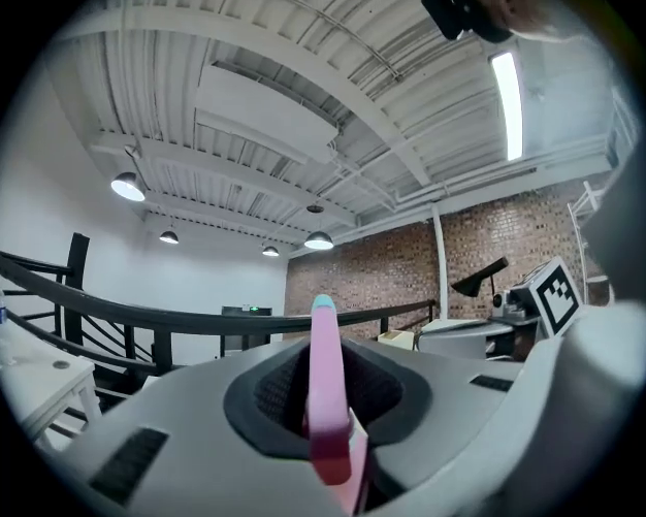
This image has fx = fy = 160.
Say the depth of the surface at 221,269. I need it in cm. Don't use digits. -> four hundred sixty-nine centimetres
Tell me the distance between the camera and the surface at 279,160. I need it in cm. Don't use digits. -> two hundred twenty-two centimetres
distance from camera to the surface at 393,216 (cm)? Don't use digits. -> three hundred three centimetres
The surface at 360,121 is how far from the camera (cm)? Don't use digits. -> one hundred fifty-three centimetres
Need the camera-distance difference: the surface at 204,261 minus the surface at 444,308. I need it in cm. Don't use digits. -> two hundred twenty-two centimetres
Find the depth of the surface at 294,249. I need it in cm. Don't use digits. -> six hundred fifty-four centimetres
Find the real distance, not the image one, between the surface at 444,308 and the surface at 360,121. I need it in cm. Don't use digits. -> three hundred four centimetres
How far is the surface at 204,261 from the surface at 393,216 (cm)? Don't use digits. -> five hundred fifty-seven centimetres
